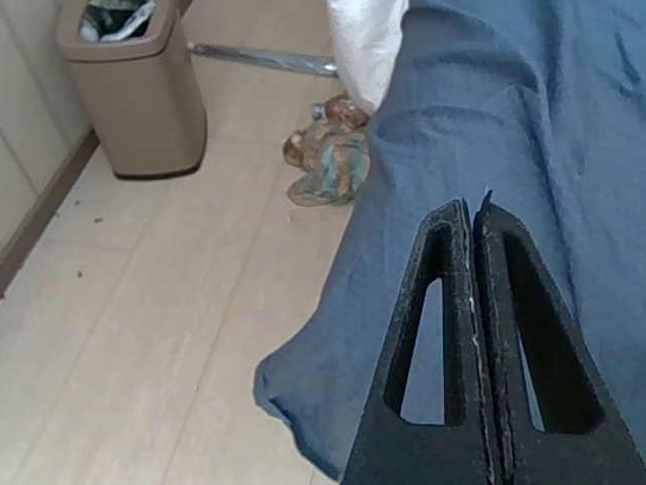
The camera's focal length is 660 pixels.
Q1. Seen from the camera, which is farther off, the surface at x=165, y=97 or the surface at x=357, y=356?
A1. surface at x=165, y=97

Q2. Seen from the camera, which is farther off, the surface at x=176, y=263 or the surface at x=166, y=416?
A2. surface at x=176, y=263

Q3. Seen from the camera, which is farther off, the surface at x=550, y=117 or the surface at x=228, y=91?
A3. surface at x=228, y=91

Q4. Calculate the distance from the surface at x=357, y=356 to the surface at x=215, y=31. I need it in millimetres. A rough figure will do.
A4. 1251

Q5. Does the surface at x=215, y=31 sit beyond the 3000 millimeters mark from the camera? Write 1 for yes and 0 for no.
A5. 0

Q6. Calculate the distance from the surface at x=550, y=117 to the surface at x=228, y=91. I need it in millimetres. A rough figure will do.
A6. 1017

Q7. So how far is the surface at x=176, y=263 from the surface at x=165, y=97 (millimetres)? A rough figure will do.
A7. 269

